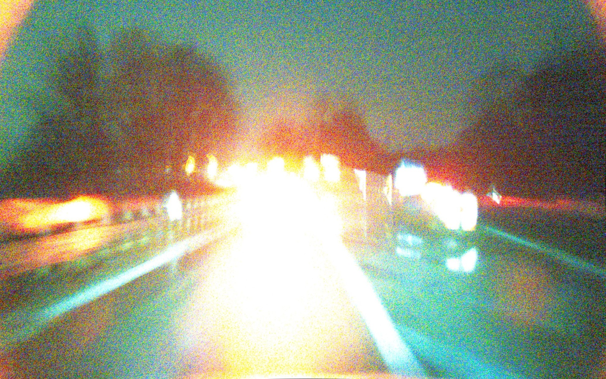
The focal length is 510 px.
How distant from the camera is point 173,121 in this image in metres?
30.7

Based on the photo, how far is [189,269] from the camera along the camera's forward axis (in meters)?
9.48

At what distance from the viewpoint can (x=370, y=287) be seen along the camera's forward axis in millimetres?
7797

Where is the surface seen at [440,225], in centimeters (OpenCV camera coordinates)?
(543, 154, 2081)

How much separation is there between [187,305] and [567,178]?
1817 inches

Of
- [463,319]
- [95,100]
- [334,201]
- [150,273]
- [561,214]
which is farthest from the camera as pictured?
[334,201]

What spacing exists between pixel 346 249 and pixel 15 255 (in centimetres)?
724

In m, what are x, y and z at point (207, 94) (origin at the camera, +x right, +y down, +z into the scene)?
(-7.32, -6.39, 37.16)

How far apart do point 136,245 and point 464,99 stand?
39.5ft

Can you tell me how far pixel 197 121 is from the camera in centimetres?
3225

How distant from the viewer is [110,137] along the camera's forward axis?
28.7 meters

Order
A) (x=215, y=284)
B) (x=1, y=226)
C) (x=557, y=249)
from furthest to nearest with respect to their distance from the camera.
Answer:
(x=557, y=249)
(x=215, y=284)
(x=1, y=226)

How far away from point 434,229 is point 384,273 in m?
12.1

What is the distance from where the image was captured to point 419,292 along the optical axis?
7.58 m

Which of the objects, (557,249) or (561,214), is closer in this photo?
(557,249)

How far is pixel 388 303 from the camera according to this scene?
6.98m

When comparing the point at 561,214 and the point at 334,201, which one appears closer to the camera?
the point at 561,214

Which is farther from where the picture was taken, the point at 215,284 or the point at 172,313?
the point at 215,284

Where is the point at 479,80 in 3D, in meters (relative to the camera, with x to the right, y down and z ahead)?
(6.03, -3.54, 17.92)

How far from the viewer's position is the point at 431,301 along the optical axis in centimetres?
696

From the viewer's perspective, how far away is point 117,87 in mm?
29853

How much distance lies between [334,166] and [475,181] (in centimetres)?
4442

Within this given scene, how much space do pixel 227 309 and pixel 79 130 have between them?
115ft
